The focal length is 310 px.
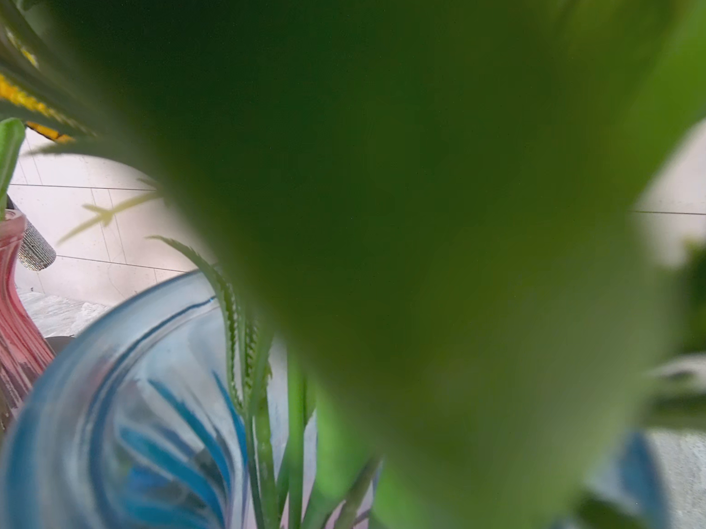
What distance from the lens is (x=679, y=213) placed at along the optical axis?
1.169 ft

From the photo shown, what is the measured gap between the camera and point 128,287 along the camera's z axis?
47.3cm

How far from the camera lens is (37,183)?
0.444 meters

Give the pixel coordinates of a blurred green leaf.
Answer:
(415, 231)

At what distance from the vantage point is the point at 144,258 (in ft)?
1.497

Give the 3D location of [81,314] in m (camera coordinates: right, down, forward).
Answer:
(-0.481, 0.082, 0.493)

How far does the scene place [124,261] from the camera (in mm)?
462

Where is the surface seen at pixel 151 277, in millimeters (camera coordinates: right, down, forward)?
(-325, 19, 463)

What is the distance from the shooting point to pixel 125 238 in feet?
1.481

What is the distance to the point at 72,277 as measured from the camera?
1.582ft

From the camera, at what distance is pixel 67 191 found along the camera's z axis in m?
0.442
